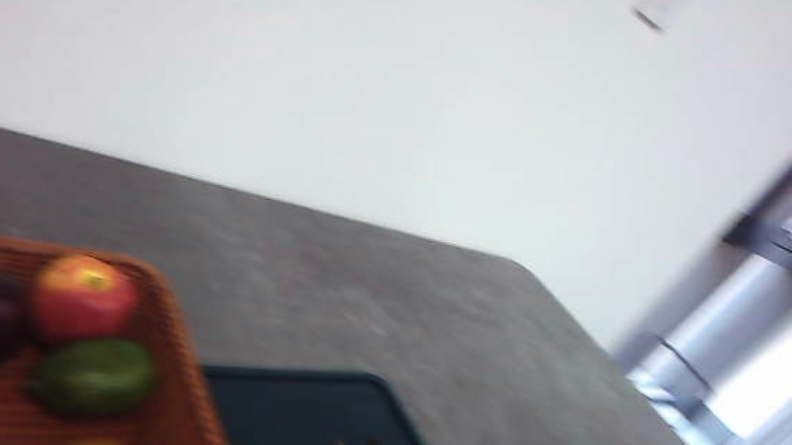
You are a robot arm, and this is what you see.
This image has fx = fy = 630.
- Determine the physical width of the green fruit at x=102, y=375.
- Close to 5.1 cm.
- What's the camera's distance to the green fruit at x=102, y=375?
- Roughly 43.4 cm.
